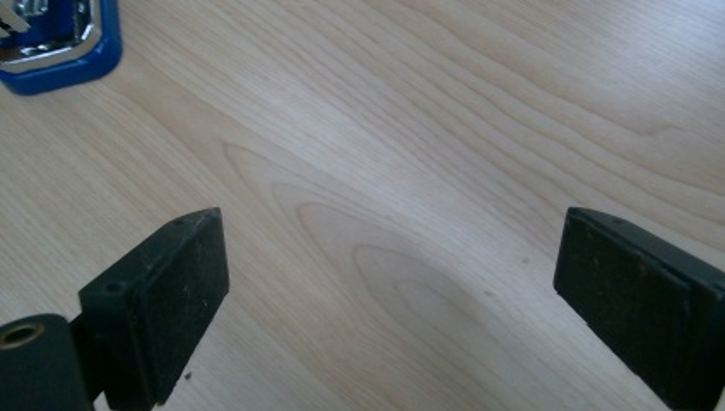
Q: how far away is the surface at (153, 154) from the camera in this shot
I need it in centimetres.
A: Approximately 16.7 cm.
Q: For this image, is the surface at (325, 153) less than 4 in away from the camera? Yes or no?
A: No.
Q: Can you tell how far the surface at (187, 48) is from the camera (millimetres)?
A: Somewhere near 184 mm.
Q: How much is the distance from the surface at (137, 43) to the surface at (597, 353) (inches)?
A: 9.7 in
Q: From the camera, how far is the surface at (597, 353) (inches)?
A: That's 5.4 in.
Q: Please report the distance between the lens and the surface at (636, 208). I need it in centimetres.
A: It's roughly 15.1 cm from the lens.
